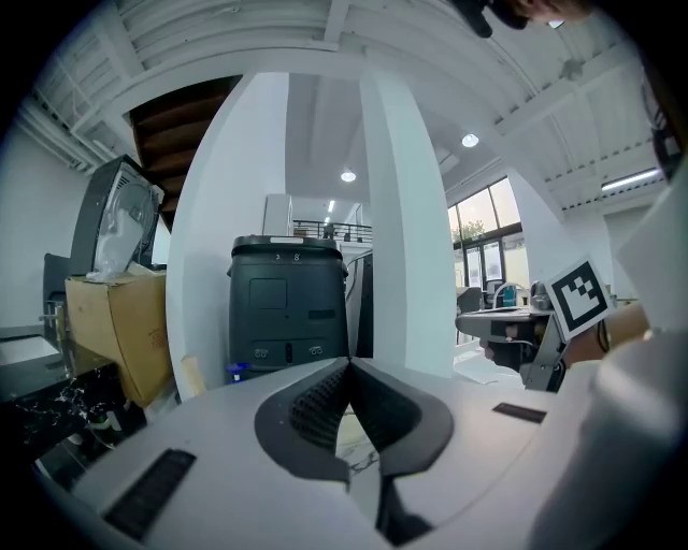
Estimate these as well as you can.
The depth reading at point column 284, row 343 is 0.627 m.
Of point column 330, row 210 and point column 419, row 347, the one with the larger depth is point column 330, row 210.
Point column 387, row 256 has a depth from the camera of 0.544 m.
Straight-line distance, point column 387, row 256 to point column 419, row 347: 0.310 m.
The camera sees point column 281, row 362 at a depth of 0.612 m.
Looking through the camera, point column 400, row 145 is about 0.483 m away.
